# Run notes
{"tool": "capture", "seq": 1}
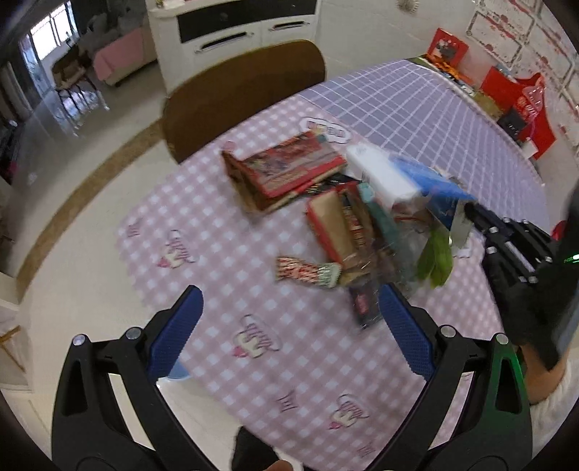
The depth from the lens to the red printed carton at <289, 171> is 0.307 m.
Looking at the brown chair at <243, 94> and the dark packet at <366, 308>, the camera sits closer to the dark packet.
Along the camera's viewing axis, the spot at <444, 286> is 0.271 m out.
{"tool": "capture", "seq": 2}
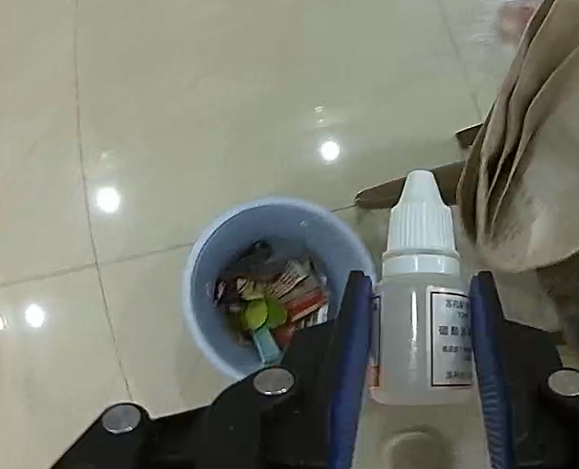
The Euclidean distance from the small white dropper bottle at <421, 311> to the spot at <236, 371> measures 0.550 m.
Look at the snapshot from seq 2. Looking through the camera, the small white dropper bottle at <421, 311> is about 0.110 m away.
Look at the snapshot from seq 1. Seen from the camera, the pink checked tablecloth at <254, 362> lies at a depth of 0.216 m.
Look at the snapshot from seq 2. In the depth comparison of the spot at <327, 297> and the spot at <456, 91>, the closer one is the spot at <327, 297>.
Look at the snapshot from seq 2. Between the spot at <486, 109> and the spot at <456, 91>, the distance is 0.073 m.
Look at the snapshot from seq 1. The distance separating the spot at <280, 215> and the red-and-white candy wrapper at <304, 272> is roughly 0.082 m.
